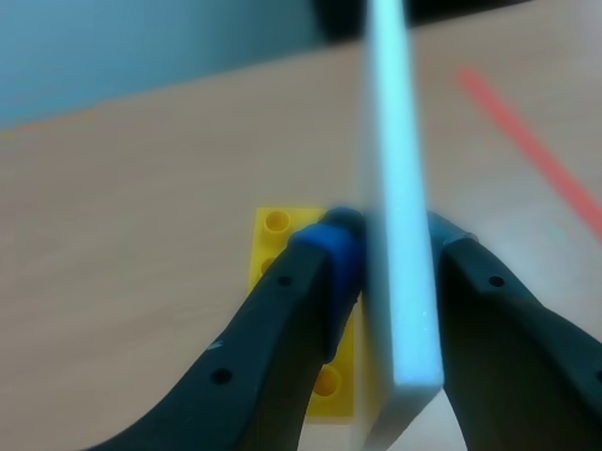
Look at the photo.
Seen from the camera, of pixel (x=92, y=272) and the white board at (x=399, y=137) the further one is pixel (x=92, y=272).
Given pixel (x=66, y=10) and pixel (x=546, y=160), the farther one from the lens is pixel (x=66, y=10).
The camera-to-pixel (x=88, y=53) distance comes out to 70.9 cm.
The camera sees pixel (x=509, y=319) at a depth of 7.9 cm.
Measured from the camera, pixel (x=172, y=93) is 46.4 cm away.
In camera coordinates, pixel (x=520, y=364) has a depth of 7.6 cm.
